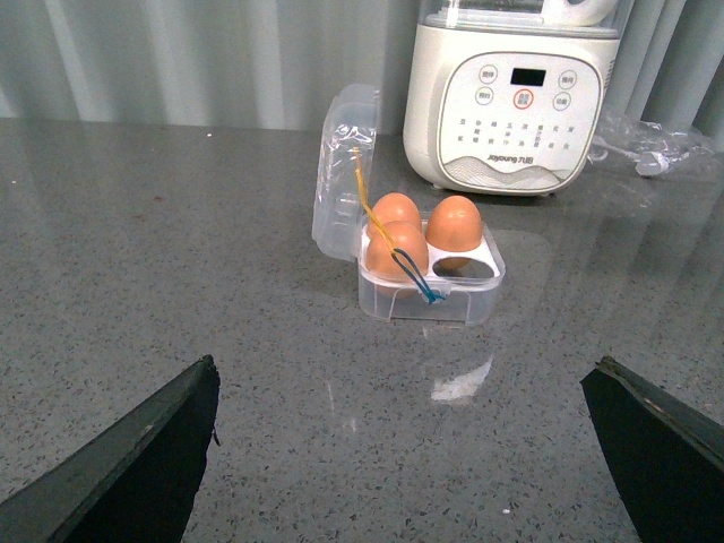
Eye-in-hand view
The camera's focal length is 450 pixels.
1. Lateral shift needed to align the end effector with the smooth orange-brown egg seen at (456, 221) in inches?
Right by 2.4 inches.
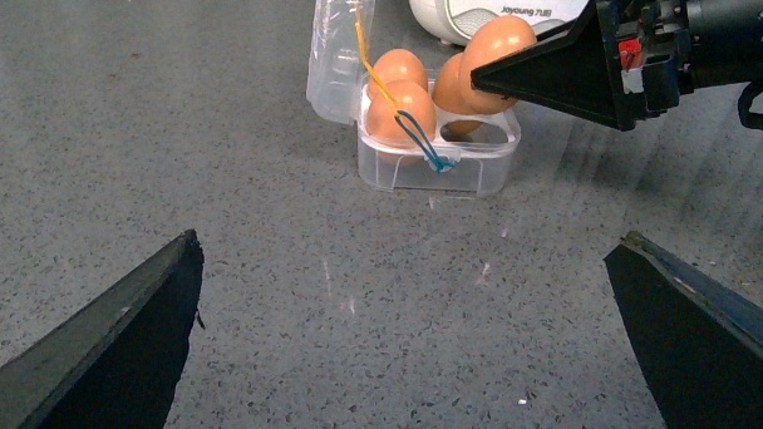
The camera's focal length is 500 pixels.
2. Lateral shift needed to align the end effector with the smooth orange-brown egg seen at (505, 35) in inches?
Right by 2.8 inches.
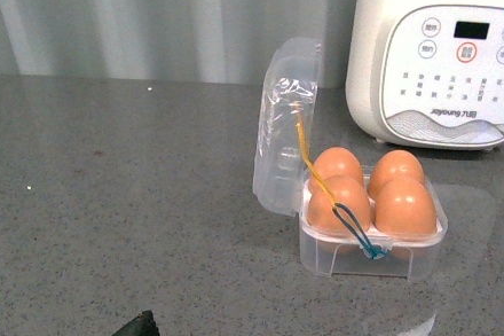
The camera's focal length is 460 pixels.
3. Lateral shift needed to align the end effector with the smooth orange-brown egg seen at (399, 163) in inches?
Right by 2.4 inches.
